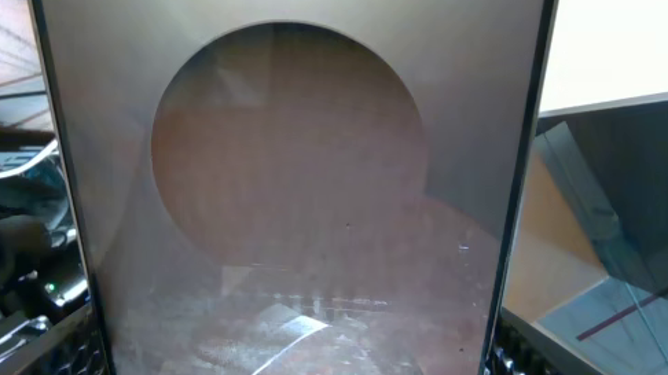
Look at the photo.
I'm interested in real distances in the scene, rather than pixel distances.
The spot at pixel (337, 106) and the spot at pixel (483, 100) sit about 0.9 inches from each other.
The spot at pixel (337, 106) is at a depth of 2.9 inches.
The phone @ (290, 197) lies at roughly 3.1 inches from the camera.
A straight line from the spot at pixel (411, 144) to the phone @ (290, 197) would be 0.9 inches long.
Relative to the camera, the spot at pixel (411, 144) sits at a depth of 3.0 inches.
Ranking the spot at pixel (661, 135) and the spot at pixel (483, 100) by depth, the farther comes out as the spot at pixel (661, 135).
